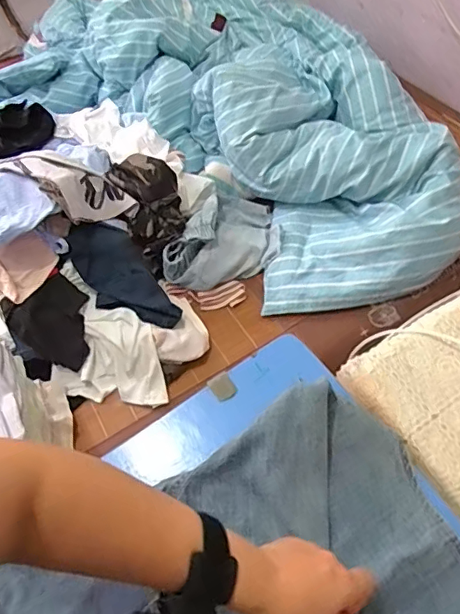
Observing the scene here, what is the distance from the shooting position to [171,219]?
1.046 m

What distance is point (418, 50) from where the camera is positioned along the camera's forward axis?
1.320 meters

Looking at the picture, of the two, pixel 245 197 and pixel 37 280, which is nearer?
pixel 37 280

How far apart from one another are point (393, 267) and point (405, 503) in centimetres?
56.5

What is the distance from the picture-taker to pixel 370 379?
0.609 m

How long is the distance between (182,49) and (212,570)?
4.056 feet

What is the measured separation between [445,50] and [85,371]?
1.177m

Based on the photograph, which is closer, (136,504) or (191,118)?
(136,504)

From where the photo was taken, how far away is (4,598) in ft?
1.644

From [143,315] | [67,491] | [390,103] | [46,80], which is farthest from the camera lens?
[46,80]

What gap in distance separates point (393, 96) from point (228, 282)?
57.1cm

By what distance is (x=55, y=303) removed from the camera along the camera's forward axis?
0.971 m

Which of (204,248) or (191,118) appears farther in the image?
(191,118)

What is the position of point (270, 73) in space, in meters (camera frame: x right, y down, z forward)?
(0.094, -0.535, 1.112)

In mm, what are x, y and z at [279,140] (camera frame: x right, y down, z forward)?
(107, -362, 1069)

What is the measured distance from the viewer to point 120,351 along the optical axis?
3.213ft

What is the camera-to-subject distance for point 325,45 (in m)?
1.327

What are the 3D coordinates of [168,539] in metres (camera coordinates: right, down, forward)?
(-0.042, 0.156, 0.366)

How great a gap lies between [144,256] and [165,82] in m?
0.471

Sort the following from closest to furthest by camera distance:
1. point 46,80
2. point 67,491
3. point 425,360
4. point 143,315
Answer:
point 67,491, point 425,360, point 143,315, point 46,80

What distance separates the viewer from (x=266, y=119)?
41.97 inches

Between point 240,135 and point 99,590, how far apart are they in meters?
0.857

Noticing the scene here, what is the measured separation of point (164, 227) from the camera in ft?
3.439
